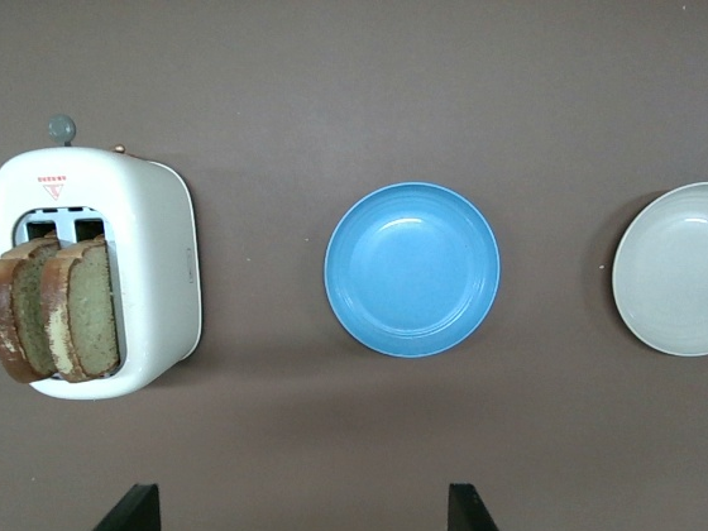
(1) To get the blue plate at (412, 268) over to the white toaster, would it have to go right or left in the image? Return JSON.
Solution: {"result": "left"}
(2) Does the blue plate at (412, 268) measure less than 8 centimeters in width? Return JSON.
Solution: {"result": false}
